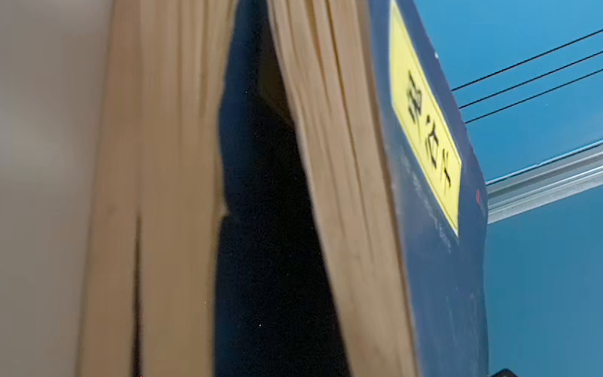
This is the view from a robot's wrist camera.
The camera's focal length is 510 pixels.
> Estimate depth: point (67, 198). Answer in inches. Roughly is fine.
4 inches.
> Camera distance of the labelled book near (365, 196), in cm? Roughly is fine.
8 centimetres.
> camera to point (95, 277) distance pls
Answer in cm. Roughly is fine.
10 centimetres.
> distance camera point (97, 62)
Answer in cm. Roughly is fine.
12 centimetres.
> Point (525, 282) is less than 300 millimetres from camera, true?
No.
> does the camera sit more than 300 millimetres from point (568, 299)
Yes.
